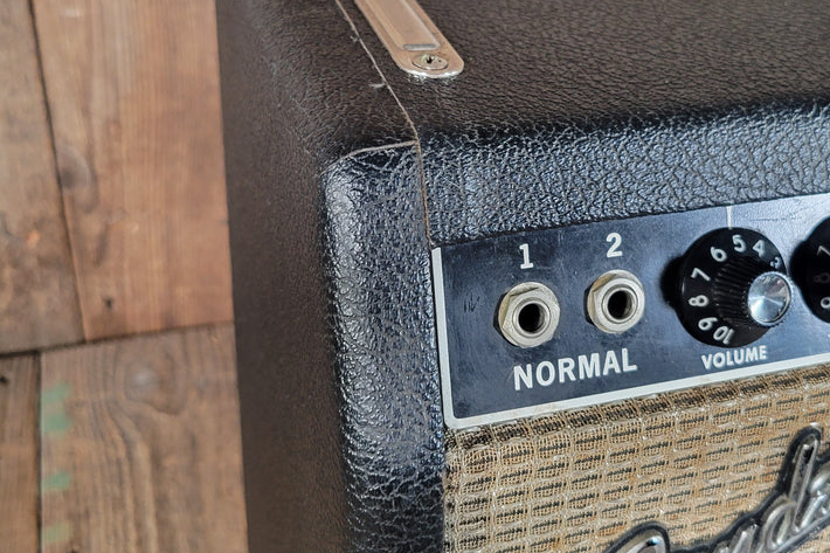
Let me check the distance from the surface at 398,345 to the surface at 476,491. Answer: Around 4.5 cm, point to point.
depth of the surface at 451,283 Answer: 40.8 cm, roughly.
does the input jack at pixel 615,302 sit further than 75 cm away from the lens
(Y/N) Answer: N
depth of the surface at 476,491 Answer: It's 41.7 cm away.
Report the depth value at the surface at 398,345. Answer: It's roughly 40.3 cm from the lens.
